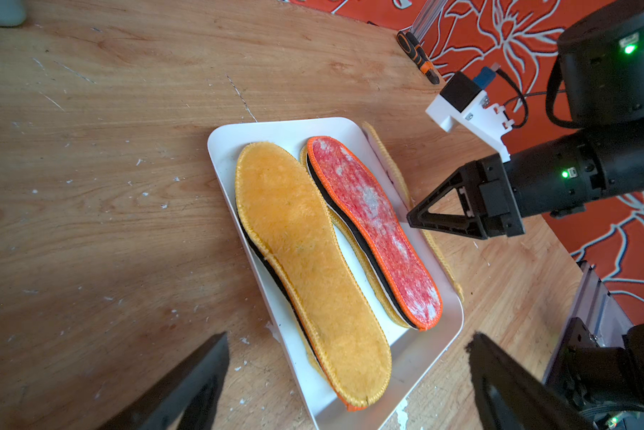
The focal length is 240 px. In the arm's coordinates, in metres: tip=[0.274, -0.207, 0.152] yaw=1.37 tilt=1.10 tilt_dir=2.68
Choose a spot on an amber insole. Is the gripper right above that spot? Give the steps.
Amber insole: pixel (303, 241)
Where the gripper would land: (270, 359)
Gap right in the picture ≈ 0.007 m
Gap up in the picture ≈ 0.083 m
Picture right, in the arm's axes = (cos(yaw), sin(yaw)) = (cos(1.37), sin(1.37)) = (0.199, 0.980)
Picture up, in the arm's axes = (-sin(yaw), cos(yaw)) = (-0.980, 0.199)
Move = gap right · picture right + gap up · picture up = 0.007 · (0.199, 0.980) + 0.083 · (-0.980, 0.199) = (-0.080, 0.023) m
Goal = tip + move = (0.274, -0.207) + (-0.080, 0.023) = (0.194, -0.184) m
Distance to move = √((-0.080)² + 0.023²) = 0.083 m
Lined up (within 0.02 m)? 0.083 ≥ 0.02, so no
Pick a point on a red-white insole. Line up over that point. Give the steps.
Red-white insole: pixel (376, 231)
Where the gripper would land: (270, 359)
Gap right in the picture ≈ 0.093 m
Gap up in the picture ≈ 0.116 m
Picture right, in the arm's axes = (cos(yaw), sin(yaw)) = (cos(1.37), sin(1.37)) = (0.199, 0.980)
Picture up, in the arm's axes = (-sin(yaw), cos(yaw)) = (-0.980, 0.199)
Move = gap right · picture right + gap up · picture up = 0.093 · (0.199, 0.980) + 0.116 · (-0.980, 0.199) = (-0.095, 0.114) m
Goal = tip + move = (0.274, -0.207) + (-0.095, 0.114) = (0.179, -0.093) m
Distance to move = √((-0.095)² + 0.114²) = 0.148 m
Lined up before the move (within 0.02 m)? 0.148 ≥ 0.02, so no
